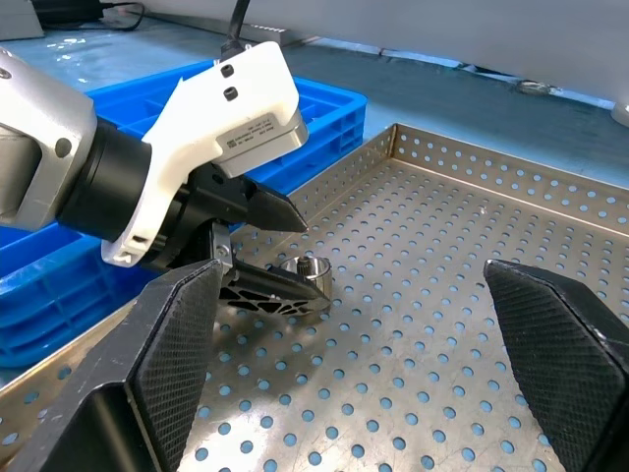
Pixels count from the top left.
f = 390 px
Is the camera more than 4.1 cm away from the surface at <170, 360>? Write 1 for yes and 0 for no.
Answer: 1
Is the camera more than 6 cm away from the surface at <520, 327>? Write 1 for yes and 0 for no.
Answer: 1
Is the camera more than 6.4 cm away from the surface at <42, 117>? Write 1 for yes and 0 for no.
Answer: 1
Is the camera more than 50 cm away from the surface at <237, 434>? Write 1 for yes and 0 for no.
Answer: 0
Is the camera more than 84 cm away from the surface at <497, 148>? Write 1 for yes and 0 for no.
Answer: 0
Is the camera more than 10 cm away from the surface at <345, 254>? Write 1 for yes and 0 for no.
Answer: 1
